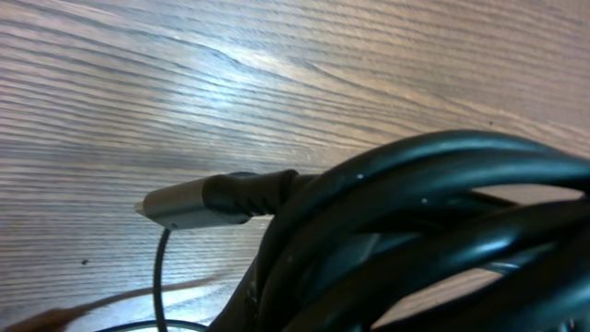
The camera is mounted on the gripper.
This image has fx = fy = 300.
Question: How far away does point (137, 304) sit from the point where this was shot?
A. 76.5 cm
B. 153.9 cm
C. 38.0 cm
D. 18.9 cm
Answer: D

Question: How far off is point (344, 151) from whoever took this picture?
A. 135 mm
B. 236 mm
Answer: B

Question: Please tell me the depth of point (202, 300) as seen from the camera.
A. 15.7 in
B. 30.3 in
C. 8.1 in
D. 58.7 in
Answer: C

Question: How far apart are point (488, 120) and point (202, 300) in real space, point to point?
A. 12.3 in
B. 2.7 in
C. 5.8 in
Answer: A

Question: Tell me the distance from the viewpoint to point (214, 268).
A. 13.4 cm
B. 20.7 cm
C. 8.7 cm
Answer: B

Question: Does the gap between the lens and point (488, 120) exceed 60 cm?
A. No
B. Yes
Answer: A

